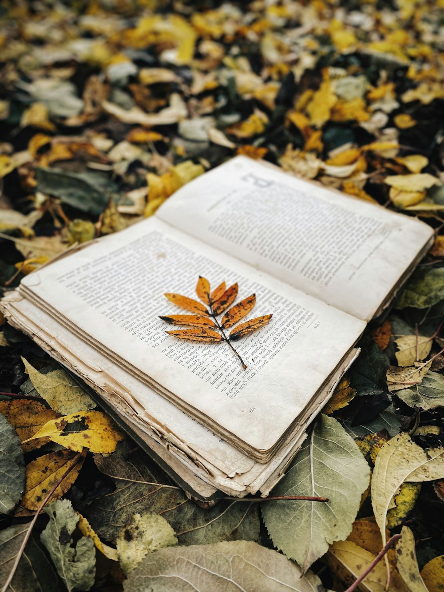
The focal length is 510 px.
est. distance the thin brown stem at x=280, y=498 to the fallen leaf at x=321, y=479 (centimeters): 2.6
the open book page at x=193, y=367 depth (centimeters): 30.6
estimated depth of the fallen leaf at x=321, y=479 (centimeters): 29.1
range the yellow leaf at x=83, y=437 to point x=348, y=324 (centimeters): 17.8
